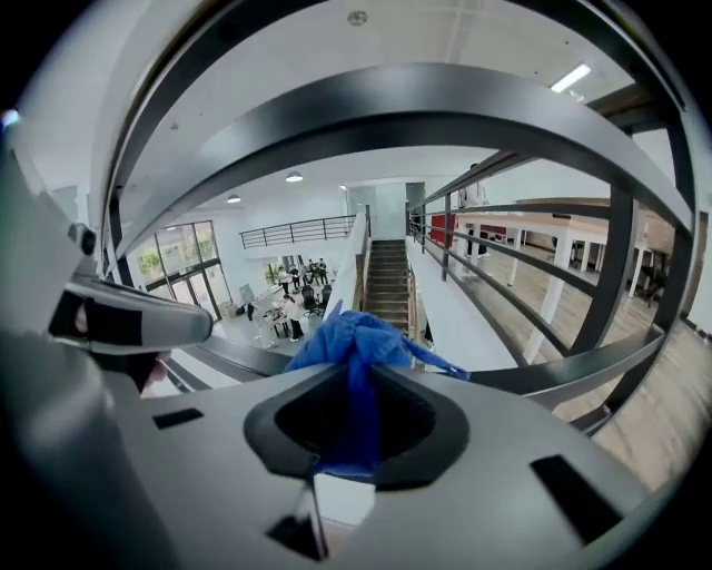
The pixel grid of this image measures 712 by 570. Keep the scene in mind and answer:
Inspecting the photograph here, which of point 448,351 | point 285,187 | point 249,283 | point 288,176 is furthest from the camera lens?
point 249,283

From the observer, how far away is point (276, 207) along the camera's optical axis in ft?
21.970

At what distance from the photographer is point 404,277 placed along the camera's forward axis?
15.810ft

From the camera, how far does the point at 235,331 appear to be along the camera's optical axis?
220.00 inches

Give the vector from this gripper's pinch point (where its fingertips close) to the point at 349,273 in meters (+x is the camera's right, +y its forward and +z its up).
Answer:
(-0.174, 3.632, 0.182)

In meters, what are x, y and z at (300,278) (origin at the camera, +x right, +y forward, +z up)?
(-3.435, 9.798, 0.011)

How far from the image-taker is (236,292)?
23.343 feet

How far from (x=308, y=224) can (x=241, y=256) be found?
405.5cm

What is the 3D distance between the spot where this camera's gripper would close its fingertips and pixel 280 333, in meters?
6.182

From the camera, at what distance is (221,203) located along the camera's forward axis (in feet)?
18.041

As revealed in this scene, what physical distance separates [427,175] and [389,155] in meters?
1.429

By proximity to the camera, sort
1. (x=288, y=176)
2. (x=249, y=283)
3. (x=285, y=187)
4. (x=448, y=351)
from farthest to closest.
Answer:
(x=249, y=283)
(x=285, y=187)
(x=288, y=176)
(x=448, y=351)

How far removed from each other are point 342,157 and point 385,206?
2894mm

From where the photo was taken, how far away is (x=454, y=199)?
483.5 centimetres

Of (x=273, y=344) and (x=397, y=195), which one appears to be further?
(x=397, y=195)

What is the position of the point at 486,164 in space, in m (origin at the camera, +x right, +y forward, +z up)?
(0.625, 0.599, 0.558)

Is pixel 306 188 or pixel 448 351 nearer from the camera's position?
pixel 448 351

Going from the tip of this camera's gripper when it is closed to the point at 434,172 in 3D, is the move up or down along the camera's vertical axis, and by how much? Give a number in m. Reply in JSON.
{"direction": "up", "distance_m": 3.623}

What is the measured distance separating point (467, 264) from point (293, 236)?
6994mm

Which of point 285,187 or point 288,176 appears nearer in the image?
point 288,176

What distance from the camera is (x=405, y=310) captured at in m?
4.241

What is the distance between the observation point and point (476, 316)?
0.999 meters

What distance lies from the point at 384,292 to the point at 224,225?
7.630 m

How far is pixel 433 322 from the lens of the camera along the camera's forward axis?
61.79 inches

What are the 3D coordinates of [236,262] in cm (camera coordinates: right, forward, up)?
(-593.0, 712.8, 82.3)

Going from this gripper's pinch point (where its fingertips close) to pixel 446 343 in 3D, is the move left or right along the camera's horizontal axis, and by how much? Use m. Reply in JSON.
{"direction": "right", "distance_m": 0.665}

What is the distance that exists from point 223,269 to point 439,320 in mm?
8581
